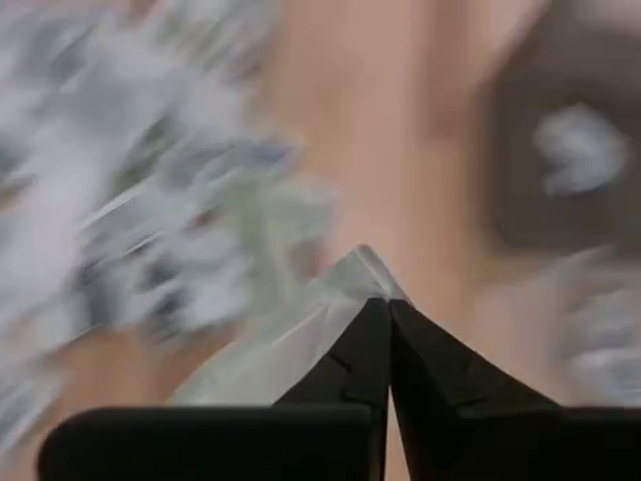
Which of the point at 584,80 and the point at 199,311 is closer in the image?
the point at 199,311

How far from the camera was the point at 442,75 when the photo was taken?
27.0 cm

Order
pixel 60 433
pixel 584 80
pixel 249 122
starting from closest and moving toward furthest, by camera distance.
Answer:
1. pixel 60 433
2. pixel 249 122
3. pixel 584 80

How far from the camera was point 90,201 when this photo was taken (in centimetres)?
22.1

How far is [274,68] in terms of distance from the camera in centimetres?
25.5

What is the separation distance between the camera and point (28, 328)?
21.1cm

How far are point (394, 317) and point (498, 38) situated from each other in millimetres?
263

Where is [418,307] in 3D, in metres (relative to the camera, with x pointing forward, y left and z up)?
(0.244, -0.056, -0.038)

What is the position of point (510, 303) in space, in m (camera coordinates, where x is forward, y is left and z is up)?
(0.251, -0.113, -0.038)

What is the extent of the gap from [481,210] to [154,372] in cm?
20.3

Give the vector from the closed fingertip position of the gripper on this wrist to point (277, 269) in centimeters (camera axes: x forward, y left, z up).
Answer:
(12.2, 4.0, 0.4)

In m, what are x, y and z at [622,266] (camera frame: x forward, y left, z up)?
(0.263, -0.193, -0.017)

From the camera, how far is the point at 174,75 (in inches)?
9.26

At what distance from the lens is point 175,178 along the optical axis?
0.23m

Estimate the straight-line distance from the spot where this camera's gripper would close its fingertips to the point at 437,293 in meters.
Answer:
0.15

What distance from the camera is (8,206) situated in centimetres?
21.3

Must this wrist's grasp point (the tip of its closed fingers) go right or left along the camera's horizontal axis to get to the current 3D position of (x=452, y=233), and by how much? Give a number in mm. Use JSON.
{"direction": "right", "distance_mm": 61}

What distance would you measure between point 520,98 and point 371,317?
24.0cm

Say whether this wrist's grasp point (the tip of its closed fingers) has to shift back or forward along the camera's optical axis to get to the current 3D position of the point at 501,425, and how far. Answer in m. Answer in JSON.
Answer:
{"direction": "back", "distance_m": 0.064}

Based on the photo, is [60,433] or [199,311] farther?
[199,311]

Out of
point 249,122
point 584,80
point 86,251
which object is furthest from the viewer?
point 584,80

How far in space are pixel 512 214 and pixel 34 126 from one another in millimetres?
265

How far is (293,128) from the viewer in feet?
0.82

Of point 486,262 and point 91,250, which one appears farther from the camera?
point 486,262

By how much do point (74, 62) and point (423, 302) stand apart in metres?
0.23

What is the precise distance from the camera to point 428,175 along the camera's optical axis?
0.26 m

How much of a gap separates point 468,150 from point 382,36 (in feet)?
0.29
